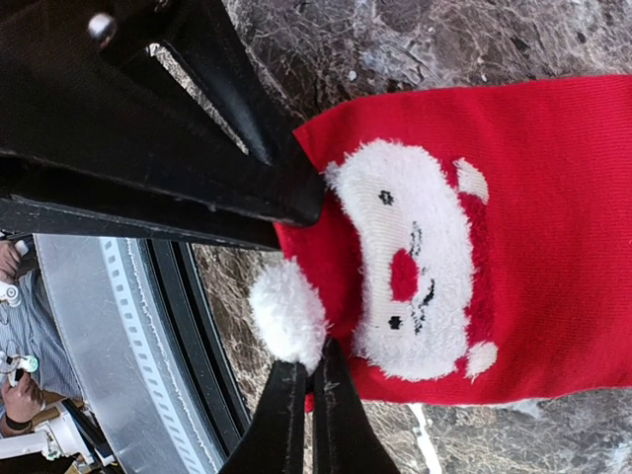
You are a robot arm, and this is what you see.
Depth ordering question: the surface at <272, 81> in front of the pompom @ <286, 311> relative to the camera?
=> No
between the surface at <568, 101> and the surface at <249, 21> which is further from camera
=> I think the surface at <249, 21>.
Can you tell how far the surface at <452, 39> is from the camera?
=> Roughly 7.5 cm from the viewpoint.
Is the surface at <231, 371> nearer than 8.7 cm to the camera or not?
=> No
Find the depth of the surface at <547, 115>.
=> Roughly 6.3 cm.
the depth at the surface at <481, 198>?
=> I'd estimate 7.5 cm.
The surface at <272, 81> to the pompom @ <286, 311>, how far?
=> About 8.5 cm, straight-line.
